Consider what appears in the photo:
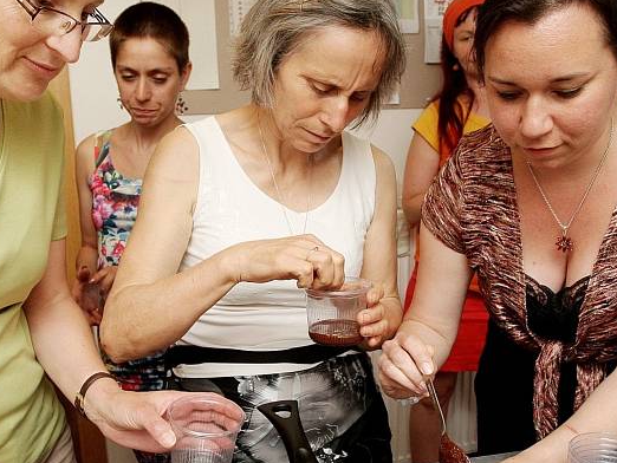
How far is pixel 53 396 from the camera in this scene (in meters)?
1.45

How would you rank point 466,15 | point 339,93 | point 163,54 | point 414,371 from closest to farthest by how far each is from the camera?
1. point 414,371
2. point 339,93
3. point 163,54
4. point 466,15

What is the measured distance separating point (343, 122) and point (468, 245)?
1.20 feet

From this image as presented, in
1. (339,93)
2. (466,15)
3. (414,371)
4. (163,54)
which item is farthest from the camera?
(466,15)

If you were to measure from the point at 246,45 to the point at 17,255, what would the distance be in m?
0.68

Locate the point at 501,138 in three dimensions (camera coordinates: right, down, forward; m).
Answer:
(0.40, -0.19, 1.52)

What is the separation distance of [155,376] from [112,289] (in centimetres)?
84

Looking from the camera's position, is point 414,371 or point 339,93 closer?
point 414,371

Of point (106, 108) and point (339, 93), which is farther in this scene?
point (106, 108)

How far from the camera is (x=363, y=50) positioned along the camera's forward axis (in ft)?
4.89

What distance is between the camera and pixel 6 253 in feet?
4.07

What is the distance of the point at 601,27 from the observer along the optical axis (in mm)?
1253

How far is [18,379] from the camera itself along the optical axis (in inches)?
51.9

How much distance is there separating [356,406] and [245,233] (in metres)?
0.46

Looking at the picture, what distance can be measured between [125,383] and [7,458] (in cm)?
98

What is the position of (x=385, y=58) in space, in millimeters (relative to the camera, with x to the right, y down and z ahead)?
(162, -364, 1556)

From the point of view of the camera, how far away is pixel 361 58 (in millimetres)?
1493

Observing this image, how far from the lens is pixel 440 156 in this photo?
288 cm

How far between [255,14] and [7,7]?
2.10ft

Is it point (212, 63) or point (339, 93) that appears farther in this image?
point (212, 63)

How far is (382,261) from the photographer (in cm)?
172

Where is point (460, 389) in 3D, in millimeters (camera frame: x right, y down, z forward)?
(688, 716, 3270)

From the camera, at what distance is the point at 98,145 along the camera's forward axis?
8.29ft
